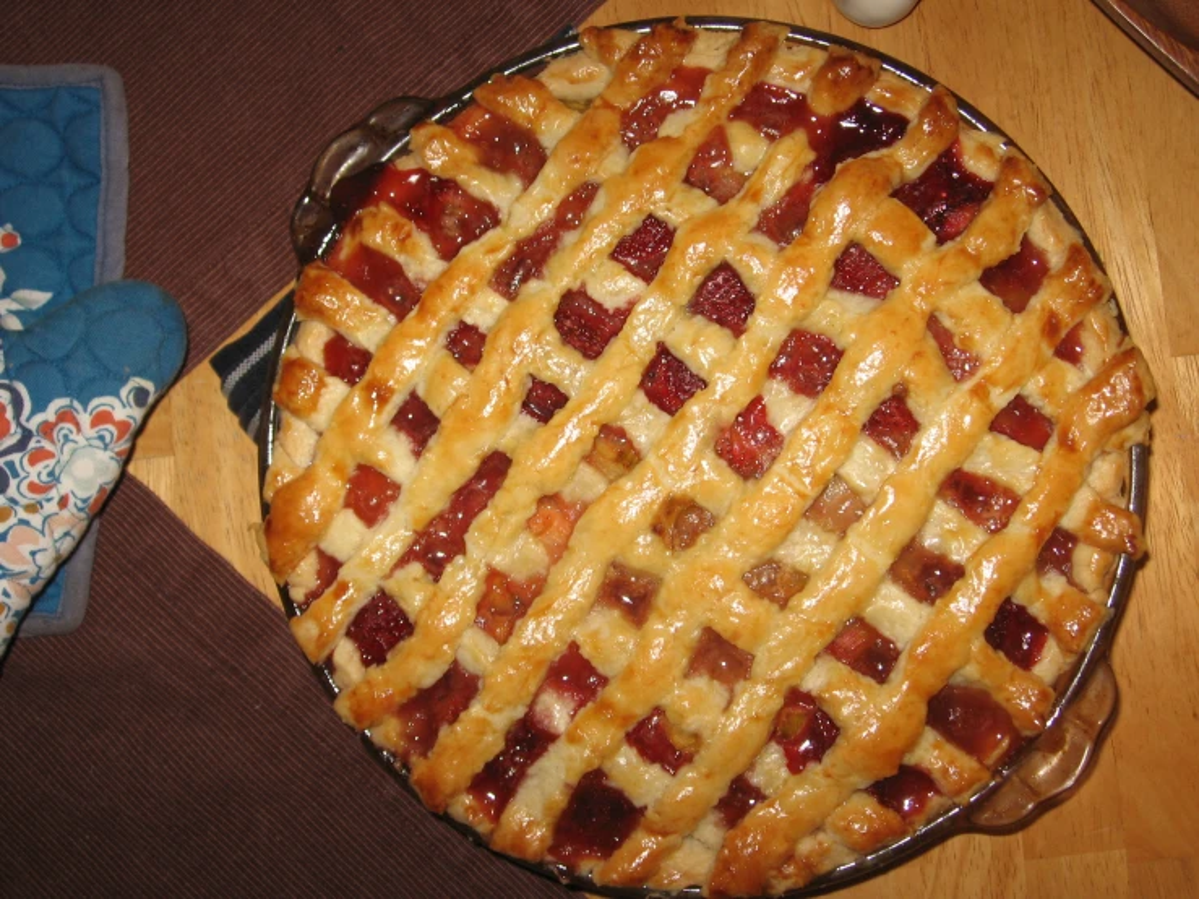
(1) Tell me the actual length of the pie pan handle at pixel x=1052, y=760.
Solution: 5.7cm
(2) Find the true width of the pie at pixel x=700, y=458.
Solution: 24.2cm
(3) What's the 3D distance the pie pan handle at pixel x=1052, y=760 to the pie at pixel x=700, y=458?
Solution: 13.7cm
